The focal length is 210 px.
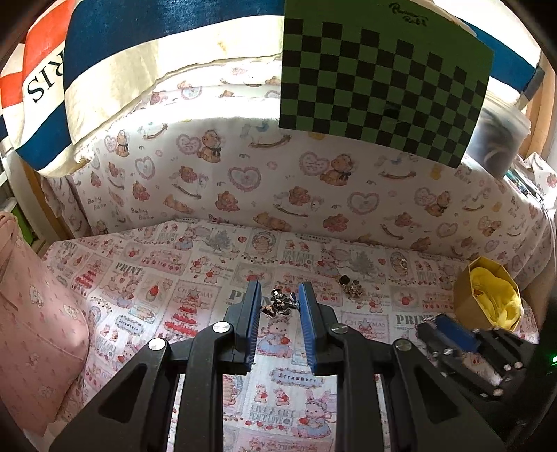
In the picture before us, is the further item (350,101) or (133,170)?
(133,170)

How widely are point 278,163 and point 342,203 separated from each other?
8.2 centimetres

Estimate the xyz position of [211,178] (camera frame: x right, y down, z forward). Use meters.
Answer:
(-0.073, -0.060, 0.228)

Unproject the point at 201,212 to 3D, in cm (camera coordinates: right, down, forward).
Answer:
(-9.9, -2.6, 26.8)

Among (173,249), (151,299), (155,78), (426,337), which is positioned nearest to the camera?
(155,78)

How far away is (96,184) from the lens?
0.830 ft

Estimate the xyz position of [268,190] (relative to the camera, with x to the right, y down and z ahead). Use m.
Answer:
(-0.009, -0.045, 0.228)

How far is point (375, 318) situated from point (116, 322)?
0.898ft

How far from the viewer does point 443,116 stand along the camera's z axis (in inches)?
4.49

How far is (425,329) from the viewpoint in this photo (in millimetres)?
145

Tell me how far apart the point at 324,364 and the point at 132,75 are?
196 mm

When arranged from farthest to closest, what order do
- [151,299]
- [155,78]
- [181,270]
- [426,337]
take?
1. [181,270]
2. [151,299]
3. [426,337]
4. [155,78]

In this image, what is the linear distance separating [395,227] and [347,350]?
0.716 feet

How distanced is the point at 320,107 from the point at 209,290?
19.4 centimetres

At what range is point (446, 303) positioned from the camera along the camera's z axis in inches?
7.70

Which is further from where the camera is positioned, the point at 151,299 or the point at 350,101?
the point at 151,299

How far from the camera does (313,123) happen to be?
14.9 centimetres

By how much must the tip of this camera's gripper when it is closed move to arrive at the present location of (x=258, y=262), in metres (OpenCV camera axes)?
(-0.020, -0.002, 0.102)

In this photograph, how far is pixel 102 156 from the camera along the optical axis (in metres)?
0.218

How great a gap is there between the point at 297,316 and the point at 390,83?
0.692ft

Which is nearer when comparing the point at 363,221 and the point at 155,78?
the point at 155,78

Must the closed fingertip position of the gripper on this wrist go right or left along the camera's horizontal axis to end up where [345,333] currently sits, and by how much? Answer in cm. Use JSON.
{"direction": "right", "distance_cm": 2.6}

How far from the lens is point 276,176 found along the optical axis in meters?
0.214

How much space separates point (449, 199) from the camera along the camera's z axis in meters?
0.189

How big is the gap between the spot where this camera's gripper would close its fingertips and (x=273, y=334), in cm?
7.2

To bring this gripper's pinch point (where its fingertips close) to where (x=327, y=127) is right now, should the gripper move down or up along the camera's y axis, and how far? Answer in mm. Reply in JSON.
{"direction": "up", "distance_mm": 117}

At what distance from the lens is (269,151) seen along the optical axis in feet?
0.640
